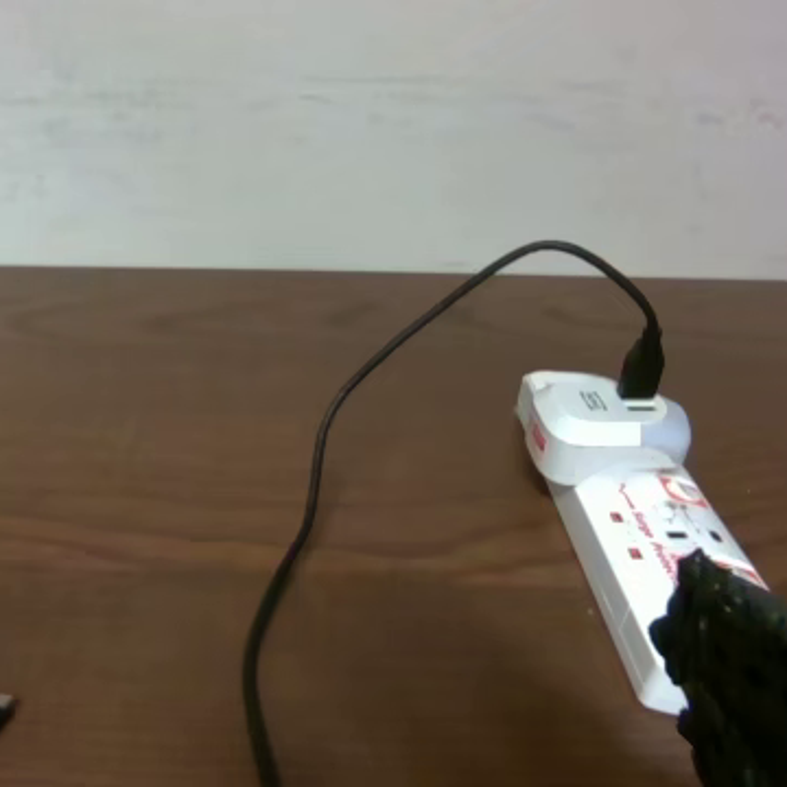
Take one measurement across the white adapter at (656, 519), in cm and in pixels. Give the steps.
Actual span ≈ 6.5 cm
Edges: (577, 554), (703, 499)
Apparent span = √((703 - 577)² + (554 - 499)²) = 137 px
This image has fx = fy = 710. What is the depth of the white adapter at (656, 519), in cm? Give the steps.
Distance from the camera = focal length · actual span / apparent span = 710 · 6.5 / 137 = 33.7 cm
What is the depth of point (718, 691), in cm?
7.8
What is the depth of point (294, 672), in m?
0.28
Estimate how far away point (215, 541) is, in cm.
34.0
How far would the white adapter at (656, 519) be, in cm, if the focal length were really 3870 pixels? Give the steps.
Distance from the camera = focal length · actual span / apparent span = 3870 · 6.5 / 137 = 183.6 cm
